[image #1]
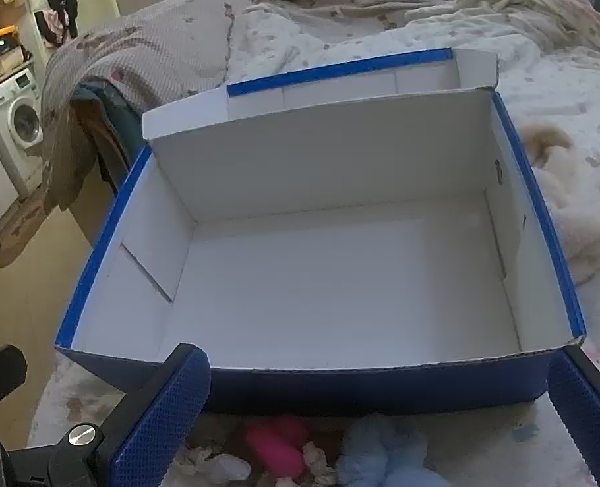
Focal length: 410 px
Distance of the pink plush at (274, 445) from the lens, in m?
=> 0.238 m
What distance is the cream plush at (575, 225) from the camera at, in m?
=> 0.287 m
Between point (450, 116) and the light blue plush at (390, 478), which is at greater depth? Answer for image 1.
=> point (450, 116)
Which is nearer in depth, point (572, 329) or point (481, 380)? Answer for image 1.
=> point (572, 329)
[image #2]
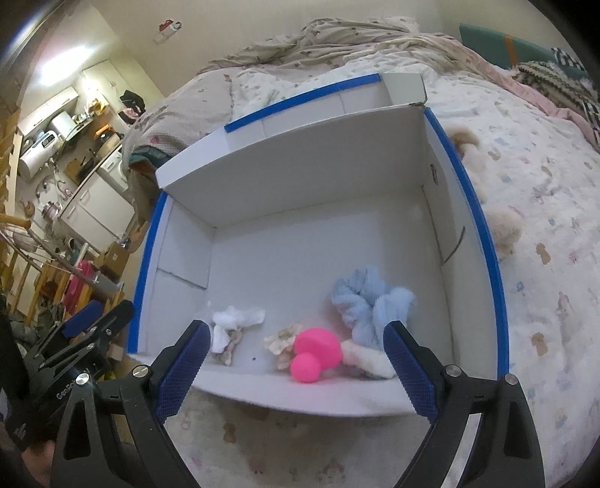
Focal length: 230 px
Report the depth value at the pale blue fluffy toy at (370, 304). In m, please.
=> 0.206 m
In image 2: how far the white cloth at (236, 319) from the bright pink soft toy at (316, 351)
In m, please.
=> 0.122 m
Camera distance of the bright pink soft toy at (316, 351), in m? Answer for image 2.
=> 0.188 m
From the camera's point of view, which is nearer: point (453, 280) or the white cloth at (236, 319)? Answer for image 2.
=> point (453, 280)
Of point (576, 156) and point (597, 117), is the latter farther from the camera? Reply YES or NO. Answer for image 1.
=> YES
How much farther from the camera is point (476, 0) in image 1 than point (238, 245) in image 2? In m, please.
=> 0.606 m
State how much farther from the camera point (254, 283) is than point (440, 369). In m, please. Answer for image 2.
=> 0.234 m
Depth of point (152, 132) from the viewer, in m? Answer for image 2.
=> 0.443 m
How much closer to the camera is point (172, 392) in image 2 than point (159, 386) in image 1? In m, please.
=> 0.021 m
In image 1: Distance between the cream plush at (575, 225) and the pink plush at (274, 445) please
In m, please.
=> 0.293 m
